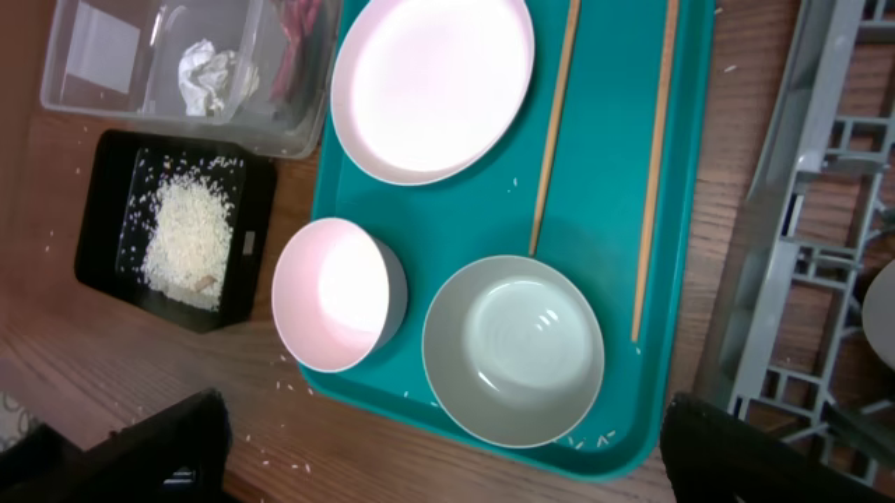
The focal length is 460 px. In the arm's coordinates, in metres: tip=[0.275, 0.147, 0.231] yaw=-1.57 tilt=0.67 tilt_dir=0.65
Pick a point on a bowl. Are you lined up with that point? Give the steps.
Bowl: at (511, 330)
Where the gripper would land, going straight down: (590, 331)
Offset right in the image ~ -0.058 m
Offset up in the image ~ -0.003 m
Image right, in the arm's axes = (cos(yaw), sin(yaw)) = (cos(-1.57), sin(-1.57)) = (0.001, -1.000)
Image up, in the arm's axes = (-sin(yaw), cos(yaw)) = (1.000, 0.001)
Move = offset right * image right + offset up * image up = -0.058 * (0.001, -1.000) + (-0.003) * (1.000, 0.001) = (-0.003, 0.058) m
New position = tip + move = (0.275, 0.147) + (-0.003, 0.058) = (0.272, 0.205) m
Distance to move = sqrt((-0.003)**2 + 0.058**2) = 0.058 m
Lined up (within 0.02 m)? 0.058 >= 0.02, so no
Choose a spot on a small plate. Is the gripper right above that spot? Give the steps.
Small plate: at (437, 55)
Where the gripper would land, going straight down: (590, 331)
Offset right in the image ~ -0.121 m
Offset up in the image ~ 0.221 m
Image right, in the arm's axes = (cos(yaw), sin(yaw)) = (cos(-1.57), sin(-1.57)) = (0.001, -1.000)
Image up, in the arm's axes = (-sin(yaw), cos(yaw)) = (1.000, 0.001)
Move = offset right * image right + offset up * image up = -0.121 * (0.001, -1.000) + 0.221 * (1.000, 0.001) = (0.221, 0.121) m
New position = tip + move = (0.275, 0.147) + (0.221, 0.121) = (0.496, 0.268) m
Distance to move = sqrt(0.221**2 + 0.121**2) = 0.252 m
Lined up (within 0.02 m)? 0.252 >= 0.02, so no
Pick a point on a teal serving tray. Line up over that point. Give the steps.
Teal serving tray: at (452, 222)
Where the gripper would land, going straight down: (590, 331)
Offset right in the image ~ -0.108 m
Offset up in the image ~ 0.079 m
Image right, in the arm's axes = (cos(yaw), sin(yaw)) = (cos(-1.57), sin(-1.57)) = (0.001, -1.000)
Image up, in the arm's axes = (-sin(yaw), cos(yaw)) = (1.000, 0.001)
Move = offset right * image right + offset up * image up = -0.108 * (0.001, -1.000) + 0.079 * (1.000, 0.001) = (0.079, 0.108) m
New position = tip + move = (0.275, 0.147) + (0.079, 0.108) = (0.354, 0.255) m
Distance to move = sqrt(0.079**2 + 0.108**2) = 0.134 m
Already lined up (within 0.02 m)? 0.134 >= 0.02, so no
